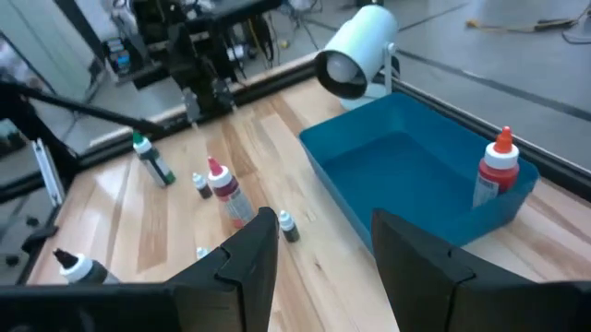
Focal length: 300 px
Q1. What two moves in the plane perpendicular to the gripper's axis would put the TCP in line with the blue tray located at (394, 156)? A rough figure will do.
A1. 14 centimetres right, then 10 centimetres down

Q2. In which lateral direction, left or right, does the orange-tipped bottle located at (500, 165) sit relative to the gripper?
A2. right

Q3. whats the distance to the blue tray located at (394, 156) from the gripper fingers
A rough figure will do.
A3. 40 centimetres

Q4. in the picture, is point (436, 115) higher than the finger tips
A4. yes

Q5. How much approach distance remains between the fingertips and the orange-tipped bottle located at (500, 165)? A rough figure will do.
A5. 18 centimetres

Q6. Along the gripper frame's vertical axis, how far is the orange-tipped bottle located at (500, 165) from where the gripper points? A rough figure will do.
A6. 5 centimetres down

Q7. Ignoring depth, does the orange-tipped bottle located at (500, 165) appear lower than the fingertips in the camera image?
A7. no

